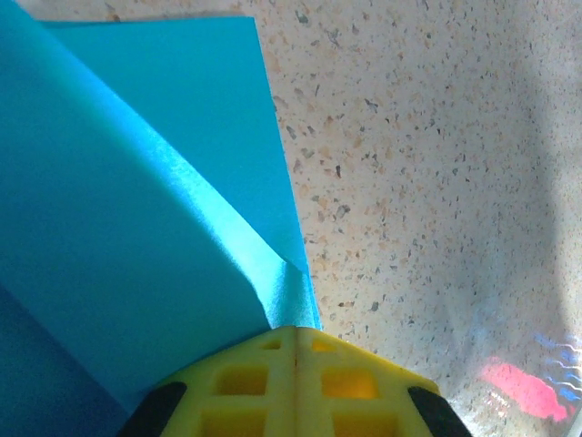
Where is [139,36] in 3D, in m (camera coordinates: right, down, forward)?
(-0.029, -0.035, 0.067)

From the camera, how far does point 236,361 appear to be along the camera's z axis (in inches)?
2.83

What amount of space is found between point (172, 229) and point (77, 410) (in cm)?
3.5

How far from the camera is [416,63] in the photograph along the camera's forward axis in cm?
12.7

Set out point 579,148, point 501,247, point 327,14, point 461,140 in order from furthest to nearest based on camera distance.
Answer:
point 579,148
point 501,247
point 461,140
point 327,14

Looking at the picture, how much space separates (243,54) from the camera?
82 mm

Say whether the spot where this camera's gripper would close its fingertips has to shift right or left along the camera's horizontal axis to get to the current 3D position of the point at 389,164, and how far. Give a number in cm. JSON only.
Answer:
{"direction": "right", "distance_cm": 3.2}

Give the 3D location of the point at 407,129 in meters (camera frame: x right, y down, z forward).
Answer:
(0.042, -0.031, 0.126)

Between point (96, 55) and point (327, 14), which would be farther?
point (327, 14)

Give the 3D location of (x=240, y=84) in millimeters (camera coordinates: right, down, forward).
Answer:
(-12, -31, 81)

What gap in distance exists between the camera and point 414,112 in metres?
0.128

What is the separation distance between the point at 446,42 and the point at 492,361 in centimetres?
16.0

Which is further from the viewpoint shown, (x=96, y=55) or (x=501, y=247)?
(x=501, y=247)

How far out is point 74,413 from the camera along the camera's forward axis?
62 mm

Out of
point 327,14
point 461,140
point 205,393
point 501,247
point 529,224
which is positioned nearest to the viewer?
point 205,393

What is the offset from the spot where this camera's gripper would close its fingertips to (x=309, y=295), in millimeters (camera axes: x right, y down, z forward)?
(4, -13, 5)

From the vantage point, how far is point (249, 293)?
0.082 meters

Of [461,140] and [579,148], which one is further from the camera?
[579,148]

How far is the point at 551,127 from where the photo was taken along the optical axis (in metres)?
0.229

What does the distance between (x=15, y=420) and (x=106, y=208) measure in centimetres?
3.7

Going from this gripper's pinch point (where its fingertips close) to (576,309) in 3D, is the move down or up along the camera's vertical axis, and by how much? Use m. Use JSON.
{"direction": "down", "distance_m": 0.042}

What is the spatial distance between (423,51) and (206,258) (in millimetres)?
111

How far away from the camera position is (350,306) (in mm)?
112

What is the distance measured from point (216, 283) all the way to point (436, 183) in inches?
4.02

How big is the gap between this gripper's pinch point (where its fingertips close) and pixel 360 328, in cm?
3.1

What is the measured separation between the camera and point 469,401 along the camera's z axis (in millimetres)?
172
